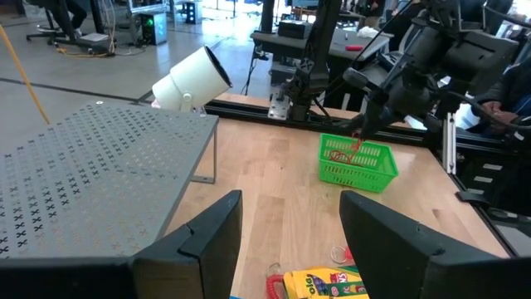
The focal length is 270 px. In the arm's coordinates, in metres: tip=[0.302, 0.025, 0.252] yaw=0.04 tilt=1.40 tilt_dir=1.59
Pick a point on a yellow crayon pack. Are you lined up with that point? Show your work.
Yellow crayon pack: pixel (318, 282)
Spot straight below the gripper: below the picture
Offset right in the picture ≈ 0.075 m
Offset up in the picture ≈ 0.123 m
Picture right, in the arm's axes = (cos(yaw), sin(yaw)) = (cos(0.04), sin(0.04)) = (0.999, 0.040)
Picture up, in the arm's axes = (-sin(yaw), cos(yaw)) = (-0.040, 0.999)
Move = offset right × picture right + offset up × picture up = 0.075 × (0.999, 0.040) + 0.123 × (-0.040, 0.999) = (0.070, 0.126) m
New position = tip + move = (0.302, 0.025) + (0.070, 0.126) = (0.372, 0.151) m
Length of the move = √(0.070² + 0.126²) = 0.144 m
Lined up (within 0.02 m)? 0.144 ≥ 0.02, so no
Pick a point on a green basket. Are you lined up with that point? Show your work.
Green basket: pixel (369, 178)
Spot straight below the gripper: below the picture
Offset right in the picture ≈ 0.205 m
Offset up in the picture ≈ 0.334 m
Picture right, in the arm's axes = (cos(yaw), sin(yaw)) = (cos(0.04), sin(0.04)) = (0.999, 0.040)
Picture up, in the arm's axes = (-sin(yaw), cos(yaw)) = (-0.040, 0.999)
Move = offset right × picture right + offset up × picture up = 0.205 × (0.999, 0.040) + 0.334 × (-0.040, 0.999) = (0.191, 0.342) m
New position = tip + move = (0.302, 0.025) + (0.191, 0.342) = (0.493, 0.367) m
Length of the move = √(0.191² + 0.342²) = 0.392 m
Lined up (within 0.02 m)? 0.392 ≥ 0.02, so no
